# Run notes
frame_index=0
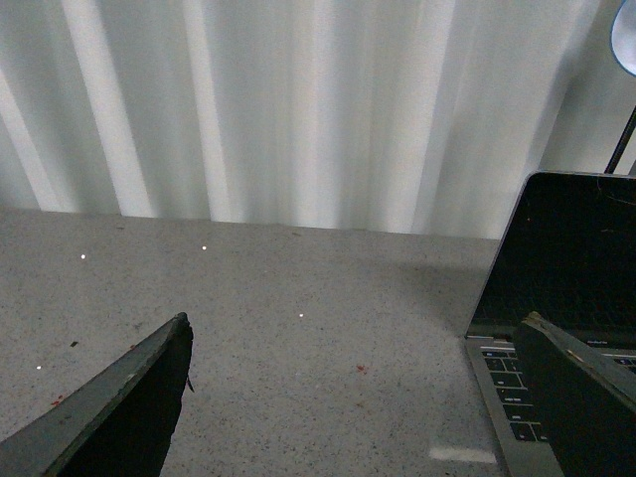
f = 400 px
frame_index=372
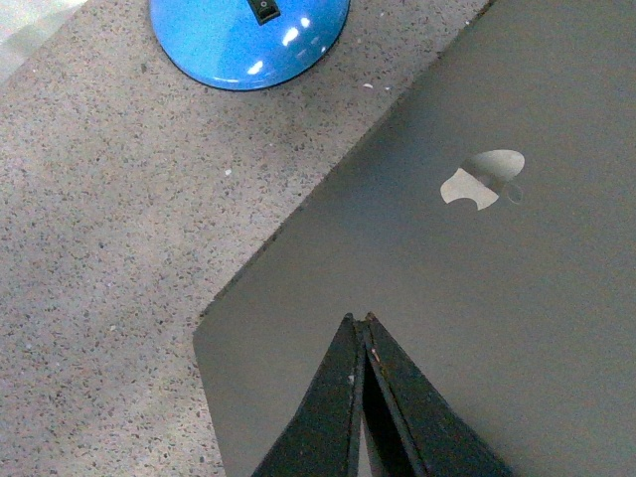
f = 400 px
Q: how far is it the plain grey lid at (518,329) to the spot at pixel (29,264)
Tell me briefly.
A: Looks like 30.3 cm.
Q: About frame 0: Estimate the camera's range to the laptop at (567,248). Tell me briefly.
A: The camera is 36.9 cm from the laptop at (567,248).
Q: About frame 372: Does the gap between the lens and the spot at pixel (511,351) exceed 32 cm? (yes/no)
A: no
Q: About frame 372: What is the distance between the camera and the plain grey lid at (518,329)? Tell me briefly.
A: Approximately 20.6 cm.
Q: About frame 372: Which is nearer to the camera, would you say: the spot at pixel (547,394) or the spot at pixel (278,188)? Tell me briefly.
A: Going with the spot at pixel (547,394).
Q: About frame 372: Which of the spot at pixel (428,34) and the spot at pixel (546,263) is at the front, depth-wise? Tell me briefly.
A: Looks like the spot at pixel (546,263).
